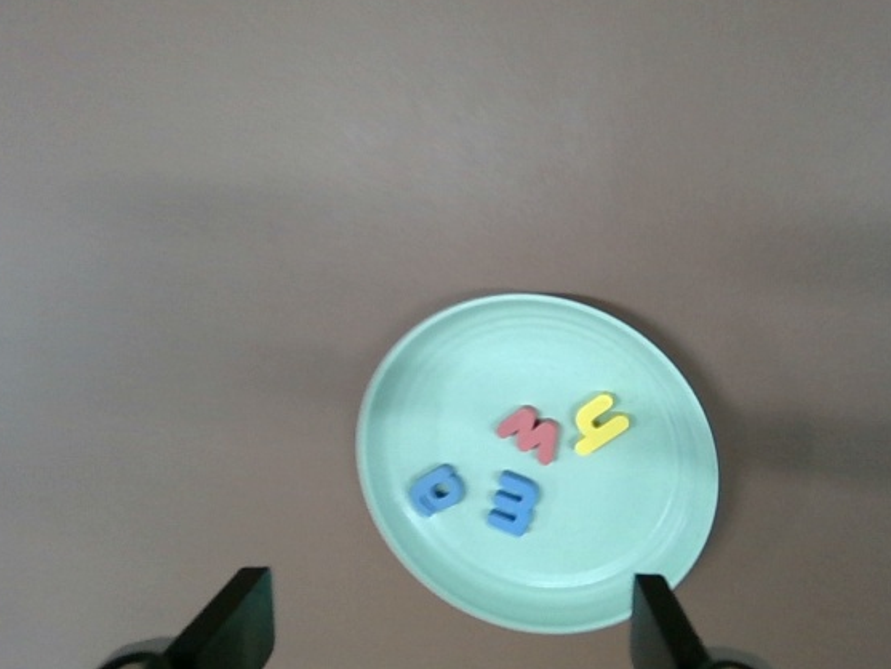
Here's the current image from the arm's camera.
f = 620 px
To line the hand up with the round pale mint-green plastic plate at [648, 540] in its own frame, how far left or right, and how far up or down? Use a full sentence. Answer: The gripper should go 9.7 centimeters to the right and 4.8 centimeters down.
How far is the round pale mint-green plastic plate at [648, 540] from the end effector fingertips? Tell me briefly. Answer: Something like 20.9 centimeters.
